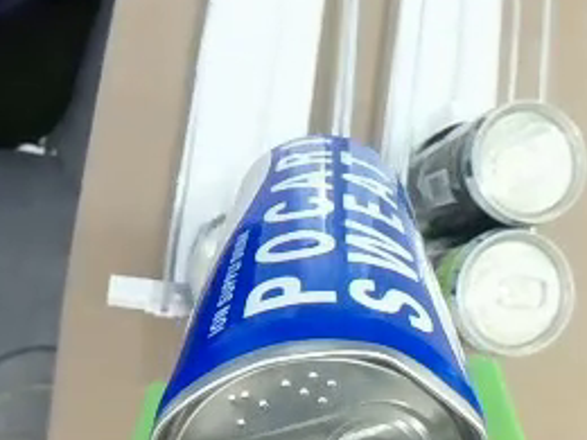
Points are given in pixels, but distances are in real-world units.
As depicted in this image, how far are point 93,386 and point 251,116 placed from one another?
0.602 ft

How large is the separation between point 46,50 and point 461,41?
0.651 meters

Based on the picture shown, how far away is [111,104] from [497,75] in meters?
0.239

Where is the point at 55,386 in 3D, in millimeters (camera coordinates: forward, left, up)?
(456, 139, -98)

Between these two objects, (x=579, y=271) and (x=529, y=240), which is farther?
(x=579, y=271)

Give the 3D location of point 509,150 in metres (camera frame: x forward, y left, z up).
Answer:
(0.345, -0.094, 0.030)

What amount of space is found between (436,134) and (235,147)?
11.7 cm

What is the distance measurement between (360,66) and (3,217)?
3.439 ft

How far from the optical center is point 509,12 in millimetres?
506

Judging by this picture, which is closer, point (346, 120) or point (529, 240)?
point (529, 240)

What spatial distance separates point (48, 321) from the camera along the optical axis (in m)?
1.368

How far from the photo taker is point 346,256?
14.0cm

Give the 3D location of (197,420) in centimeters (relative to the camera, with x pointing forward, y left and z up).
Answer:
(11.3, 1.4, -2.8)

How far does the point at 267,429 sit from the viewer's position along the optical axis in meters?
0.113

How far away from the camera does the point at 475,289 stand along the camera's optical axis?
13.32 inches

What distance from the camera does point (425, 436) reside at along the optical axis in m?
0.112

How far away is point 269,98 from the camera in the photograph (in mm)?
477

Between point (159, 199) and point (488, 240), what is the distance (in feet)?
0.679

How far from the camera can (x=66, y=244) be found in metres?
1.385

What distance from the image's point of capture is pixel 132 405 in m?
0.460

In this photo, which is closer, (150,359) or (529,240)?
(529,240)
